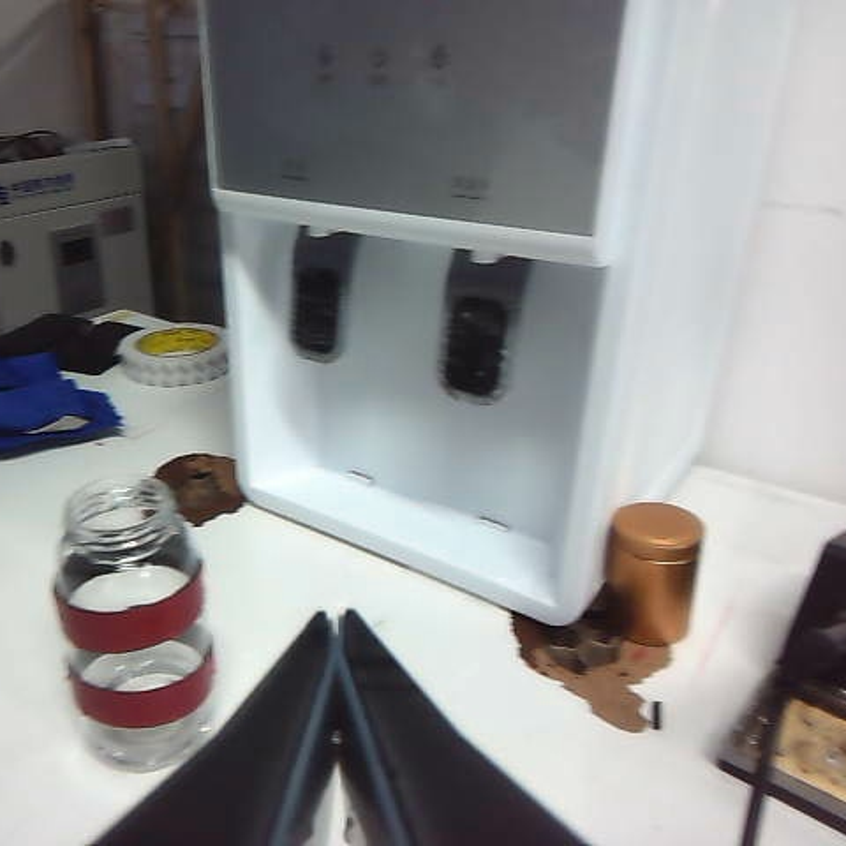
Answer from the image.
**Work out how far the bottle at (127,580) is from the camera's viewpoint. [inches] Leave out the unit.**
12.5

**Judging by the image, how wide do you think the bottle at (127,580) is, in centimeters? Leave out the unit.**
5.4

